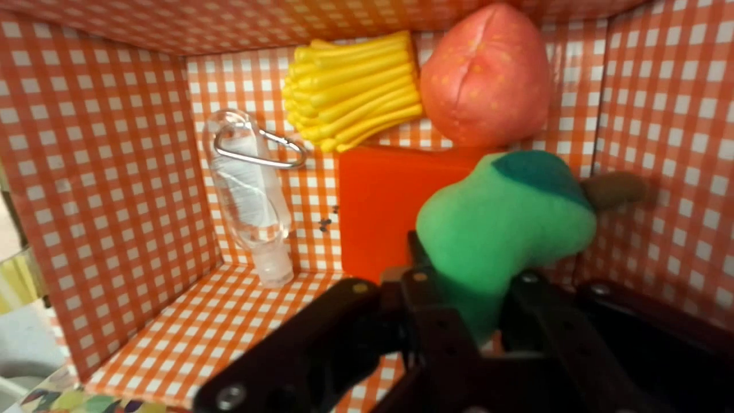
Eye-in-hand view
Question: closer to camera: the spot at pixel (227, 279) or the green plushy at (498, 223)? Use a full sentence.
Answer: Depth-wise, of the spot at pixel (227, 279) and the green plushy at (498, 223), the nearer is the green plushy at (498, 223).

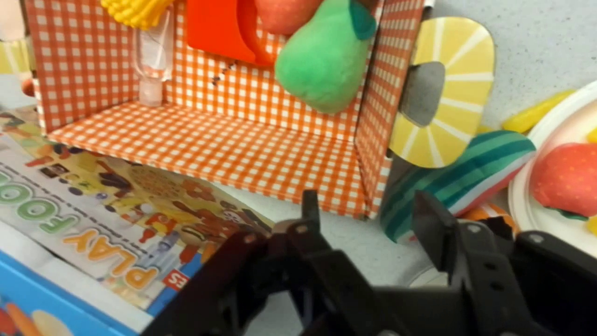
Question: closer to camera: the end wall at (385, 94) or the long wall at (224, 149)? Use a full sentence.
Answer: Depth-wise, of the end wall at (385, 94) and the long wall at (224, 149), the nearer is the end wall.

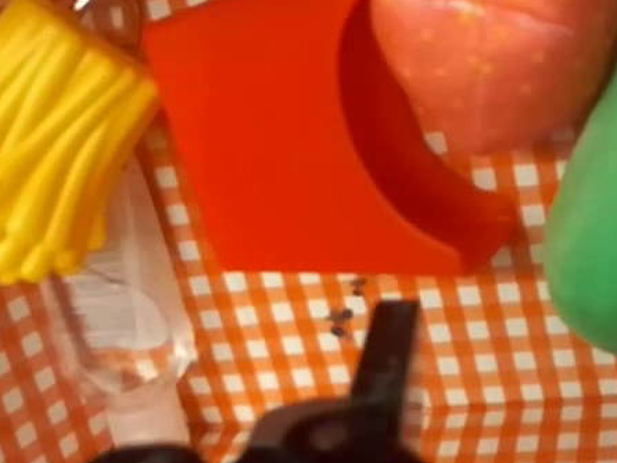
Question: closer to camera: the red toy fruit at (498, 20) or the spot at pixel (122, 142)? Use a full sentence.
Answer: Depth-wise, of the red toy fruit at (498, 20) and the spot at pixel (122, 142), the nearer is the red toy fruit at (498, 20).

